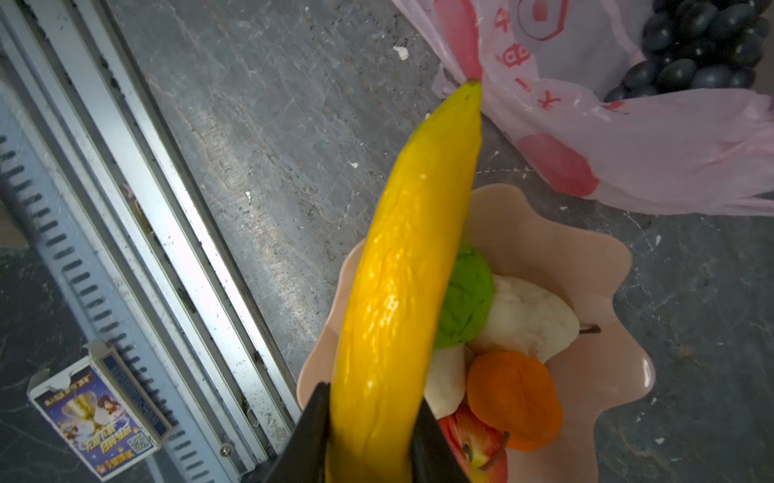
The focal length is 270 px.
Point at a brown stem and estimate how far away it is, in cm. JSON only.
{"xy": [487, 465], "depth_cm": 18.0}
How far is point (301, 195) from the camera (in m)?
0.226
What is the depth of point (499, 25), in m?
0.147
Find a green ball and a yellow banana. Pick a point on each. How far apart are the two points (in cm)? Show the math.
Green ball: at (469, 297), depth ≈ 15.3 cm
Yellow banana: at (409, 252), depth ≈ 7.7 cm
Difference across the image ≈ 5.2 cm
Depth difference = 15.3 − 7.7 = 7.6 cm
Total distance = √(difference across the image² + depth difference²) = √(5.2² + 7.6²) = 9.2 cm
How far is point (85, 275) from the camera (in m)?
0.222
